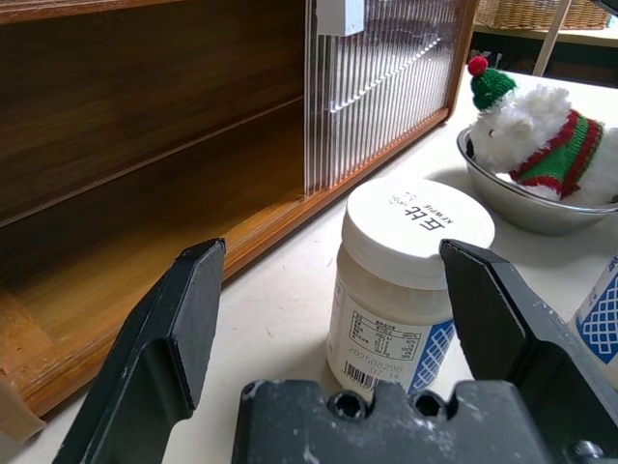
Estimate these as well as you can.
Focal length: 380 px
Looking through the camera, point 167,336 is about 6.8 centimeters away.
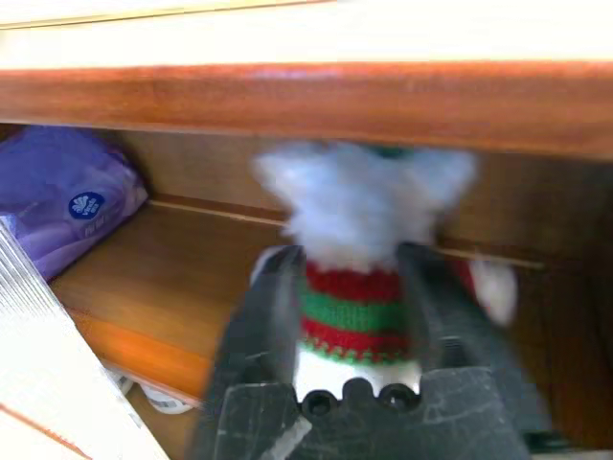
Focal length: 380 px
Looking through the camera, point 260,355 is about 7.2 centimeters away.
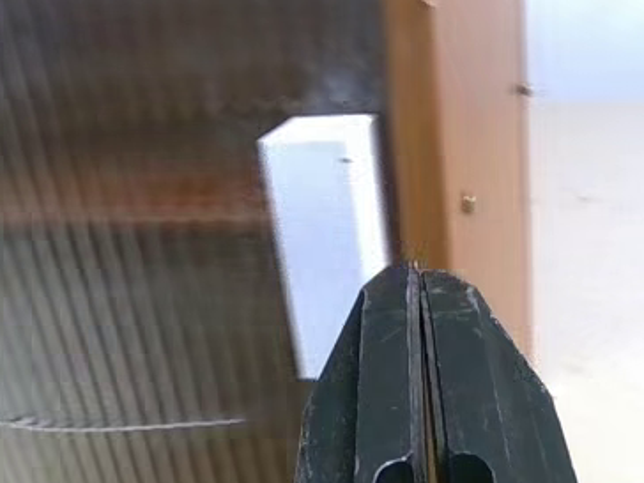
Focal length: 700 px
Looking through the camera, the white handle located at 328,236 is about 13.8 centimeters away.
